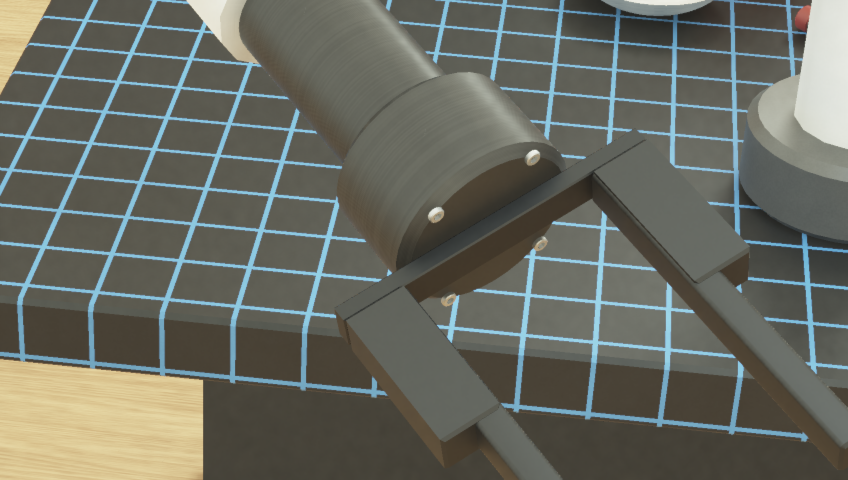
How far is point (x=269, y=201) from where the picture was taken?
Options: 36.6 inches | 13.5 inches | 22.2 inches | 60.3 inches
36.6 inches
What's the depth of point (x=759, y=62) in this frame?
Options: 41.4 inches | 7.2 inches | 23.1 inches | 12.9 inches
41.4 inches
Depth estimate for point (x=433, y=43), please.
Options: 298.4 inches | 41.4 inches | 154.5 inches | 80.0 inches
41.4 inches
